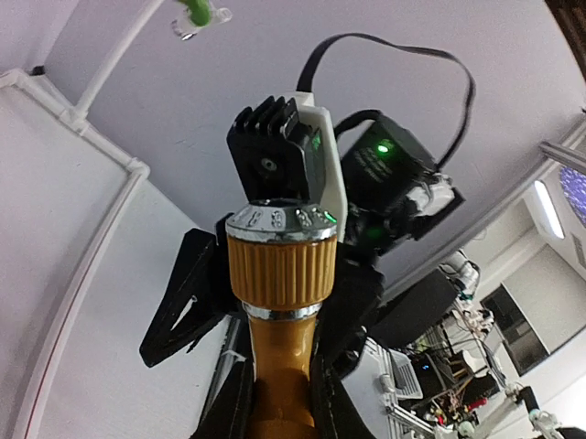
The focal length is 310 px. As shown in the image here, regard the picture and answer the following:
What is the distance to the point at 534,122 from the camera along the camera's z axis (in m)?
0.540

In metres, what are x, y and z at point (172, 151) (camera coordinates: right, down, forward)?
(-0.251, -0.139, 0.656)

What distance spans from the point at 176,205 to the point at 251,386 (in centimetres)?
68.6

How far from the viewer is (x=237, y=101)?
1.967ft

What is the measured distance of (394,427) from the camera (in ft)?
2.194

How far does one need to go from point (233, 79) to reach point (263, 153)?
0.527m

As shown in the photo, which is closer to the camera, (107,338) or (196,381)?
(107,338)

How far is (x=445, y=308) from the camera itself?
1.488m

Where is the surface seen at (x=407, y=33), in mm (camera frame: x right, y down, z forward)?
(239, -351, 506)

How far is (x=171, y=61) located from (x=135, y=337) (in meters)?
0.530

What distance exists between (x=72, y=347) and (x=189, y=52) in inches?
22.26

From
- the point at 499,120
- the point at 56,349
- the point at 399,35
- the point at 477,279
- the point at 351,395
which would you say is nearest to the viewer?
the point at 56,349

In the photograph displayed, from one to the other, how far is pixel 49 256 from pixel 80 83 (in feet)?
1.506

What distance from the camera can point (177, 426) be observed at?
13.24 inches

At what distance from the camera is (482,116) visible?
1.824 ft

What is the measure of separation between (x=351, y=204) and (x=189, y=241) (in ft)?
0.375

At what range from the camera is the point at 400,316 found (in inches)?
52.08

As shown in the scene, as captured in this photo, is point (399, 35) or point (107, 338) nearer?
point (107, 338)

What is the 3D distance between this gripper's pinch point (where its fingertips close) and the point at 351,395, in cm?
69.2

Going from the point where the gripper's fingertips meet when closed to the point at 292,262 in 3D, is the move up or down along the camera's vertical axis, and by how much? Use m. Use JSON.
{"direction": "up", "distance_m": 0.039}

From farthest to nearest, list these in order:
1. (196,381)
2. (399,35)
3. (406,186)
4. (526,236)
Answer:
(526,236) > (399,35) > (196,381) > (406,186)

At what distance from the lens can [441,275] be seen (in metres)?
1.320

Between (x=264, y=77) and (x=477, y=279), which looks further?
(x=477, y=279)

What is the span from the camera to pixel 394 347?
57.68 inches

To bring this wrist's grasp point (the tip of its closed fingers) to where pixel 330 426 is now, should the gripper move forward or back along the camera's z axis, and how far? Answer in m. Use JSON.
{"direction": "back", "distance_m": 0.035}

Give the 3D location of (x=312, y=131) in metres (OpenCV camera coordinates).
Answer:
(0.011, -0.033, 0.121)

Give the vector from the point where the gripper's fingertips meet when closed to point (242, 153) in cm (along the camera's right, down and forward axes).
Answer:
(-1.9, -7.8, 3.7)
